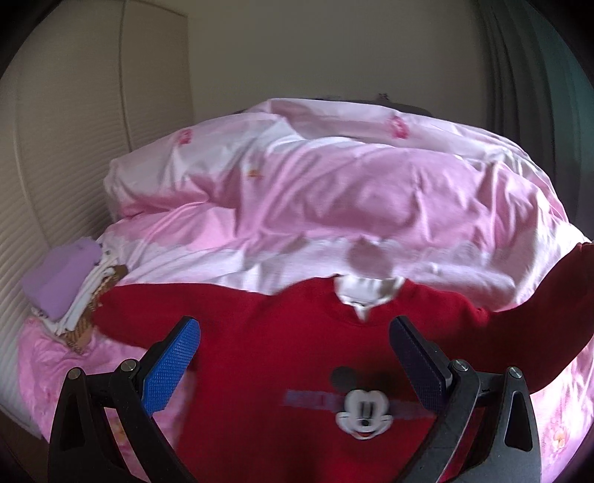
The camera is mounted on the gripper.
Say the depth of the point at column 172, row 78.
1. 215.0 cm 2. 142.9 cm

2. 142.9 cm

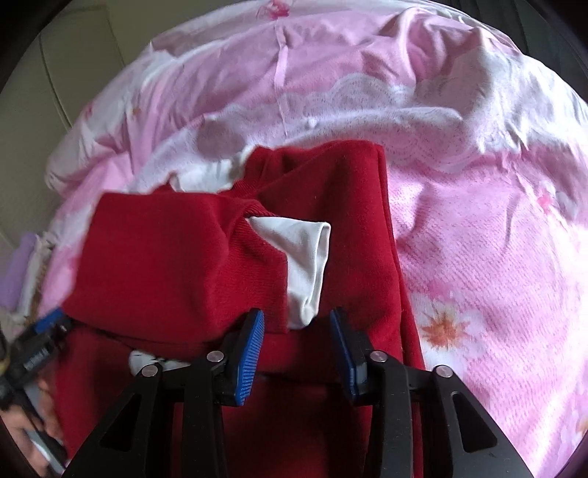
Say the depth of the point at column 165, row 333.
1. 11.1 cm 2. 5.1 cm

1. 11.1 cm

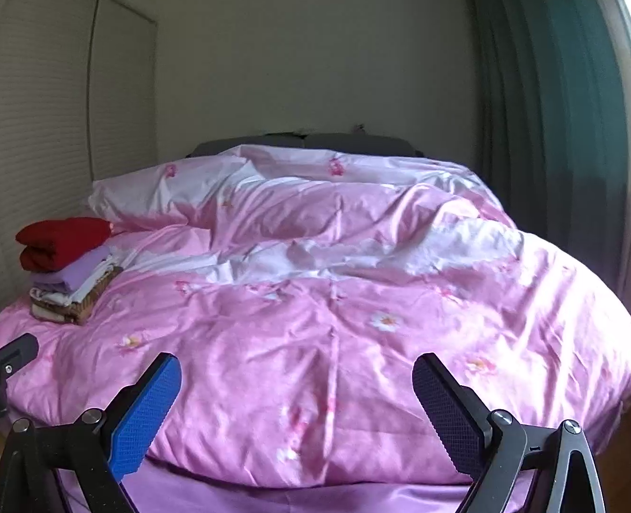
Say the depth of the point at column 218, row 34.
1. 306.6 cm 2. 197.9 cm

2. 197.9 cm

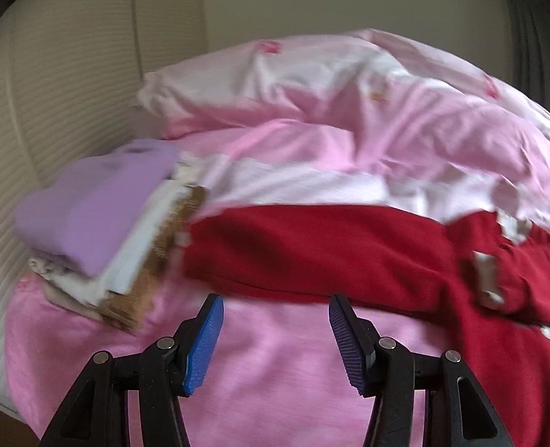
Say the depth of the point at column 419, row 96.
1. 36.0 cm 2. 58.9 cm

1. 36.0 cm

